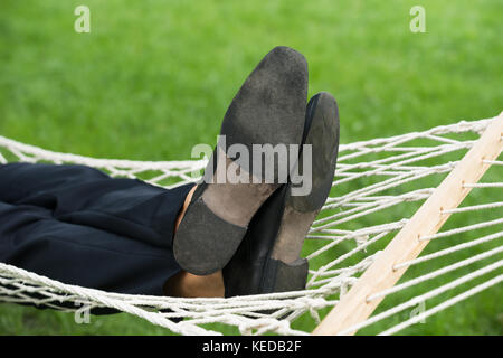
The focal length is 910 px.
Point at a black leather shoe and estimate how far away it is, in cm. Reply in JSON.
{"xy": [243, 128], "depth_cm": 105.5}
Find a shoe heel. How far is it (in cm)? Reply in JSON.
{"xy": [205, 241], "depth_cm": 104.7}
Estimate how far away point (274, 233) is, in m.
1.075
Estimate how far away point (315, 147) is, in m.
1.045
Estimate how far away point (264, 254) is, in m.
1.075
